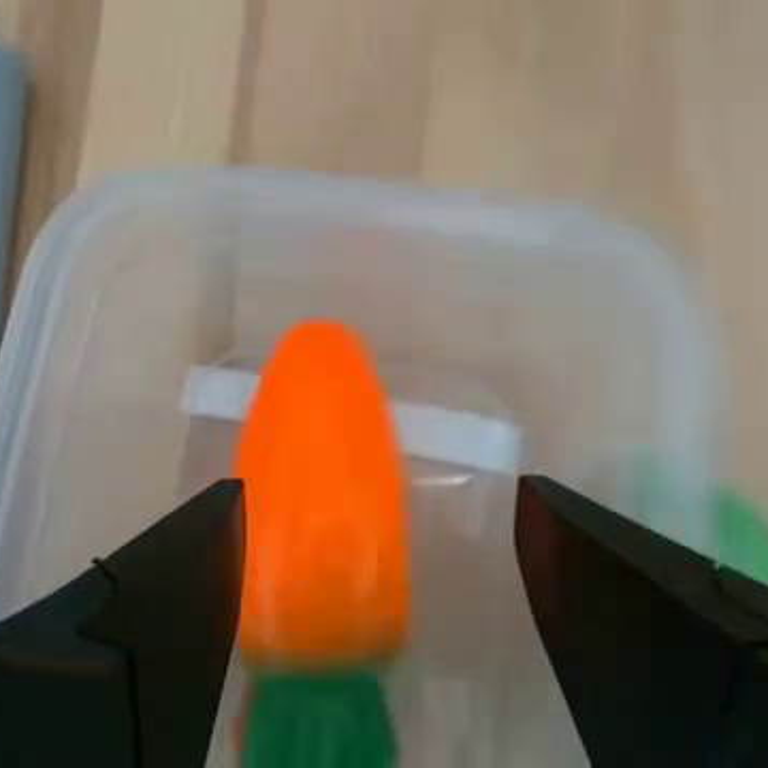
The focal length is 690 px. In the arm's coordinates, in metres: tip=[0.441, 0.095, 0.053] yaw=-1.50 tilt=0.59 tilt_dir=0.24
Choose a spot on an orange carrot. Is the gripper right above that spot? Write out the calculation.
Orange carrot: pixel (321, 513)
Spot straight below the gripper: (380, 506)
Gap right in the image ~ -0.010 m
Gap up in the image ~ -0.001 m
Image right, in the arm's axes = (cos(yaw), sin(yaw)) = (cos(-1.50), sin(-1.50)) = (0.071, -0.997)
Image up, in the arm's axes = (-sin(yaw), cos(yaw)) = (0.997, 0.071)
Move = gap right * image right + gap up * image up = -0.010 * (0.071, -0.997) + (-0.001) * (0.997, 0.071) = (-0.002, 0.010) m
Target = tip + move = (0.441, 0.095) + (-0.002, 0.010) = (0.439, 0.105) m
Distance to move = sqrt((-0.002)**2 + 0.010**2) = 0.010 m
Lined up (within 0.02 m)? 0.010 < 0.02, so yes
